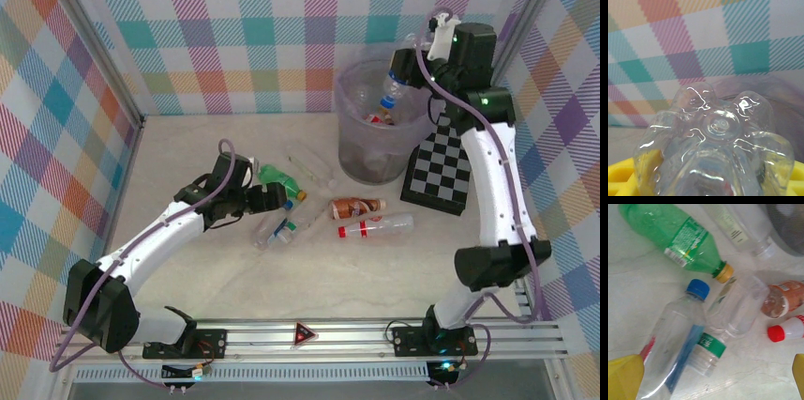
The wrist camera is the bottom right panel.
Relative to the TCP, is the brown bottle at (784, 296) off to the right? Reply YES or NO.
YES
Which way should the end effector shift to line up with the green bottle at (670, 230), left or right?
left
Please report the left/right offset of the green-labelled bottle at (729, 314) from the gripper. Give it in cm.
1.7 to the right
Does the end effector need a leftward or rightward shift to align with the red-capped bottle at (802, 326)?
right
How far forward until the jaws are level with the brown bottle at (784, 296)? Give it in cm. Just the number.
16.2
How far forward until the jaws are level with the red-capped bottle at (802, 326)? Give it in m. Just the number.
0.183
